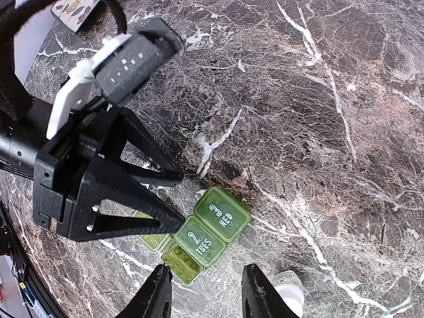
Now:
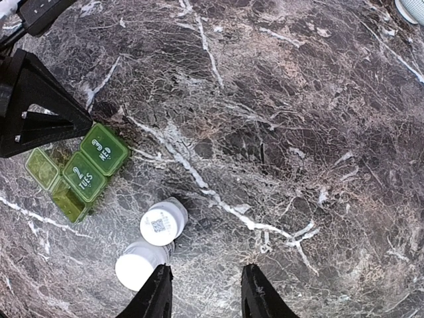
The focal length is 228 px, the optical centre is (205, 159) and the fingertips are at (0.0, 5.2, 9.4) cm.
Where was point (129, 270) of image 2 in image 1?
out of view
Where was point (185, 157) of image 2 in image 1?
[310, 233]
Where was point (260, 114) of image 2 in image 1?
[387, 193]
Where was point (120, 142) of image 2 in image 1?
[244, 209]
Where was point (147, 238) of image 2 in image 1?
out of view
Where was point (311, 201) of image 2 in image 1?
[413, 280]
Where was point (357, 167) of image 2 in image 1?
out of view
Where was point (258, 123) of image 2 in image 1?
[384, 203]
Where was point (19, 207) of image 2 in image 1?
[114, 247]
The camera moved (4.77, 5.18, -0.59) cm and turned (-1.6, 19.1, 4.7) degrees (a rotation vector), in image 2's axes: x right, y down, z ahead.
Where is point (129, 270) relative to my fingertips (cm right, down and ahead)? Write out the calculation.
Same point in image 1: out of view, so can't triangulate
Depth by eye ≈ 13.2 cm
Right of the camera ≈ -5.0 cm
Down from the camera ≈ 7.3 cm
Offset = (right, down, depth) - fingertips = (-5.0, 7.3, 13.2) - (0.0, 5.2, 9.4) = (-5.0, 2.1, 3.8) cm
Would closing now pinch that exact spot? no
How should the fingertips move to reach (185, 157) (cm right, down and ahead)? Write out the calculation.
Same point in image 1: (310, 233)
Lens distortion: too large to triangulate
Depth by eye ≈ 19.1 cm
Right of the camera = (x - centre x) × depth / focal length = (185 - 205) × 19.1 / 228 = -1.7 cm
Down from the camera = (y - centre y) × depth / focal length = (157 - 159) × 19.1 / 228 = -0.2 cm
Offset = (right, down, depth) - fingertips = (-1.7, -0.2, 19.1) - (0.0, 5.2, 9.4) = (-1.7, -5.4, 9.7) cm
Would closing now pinch that exact spot? no
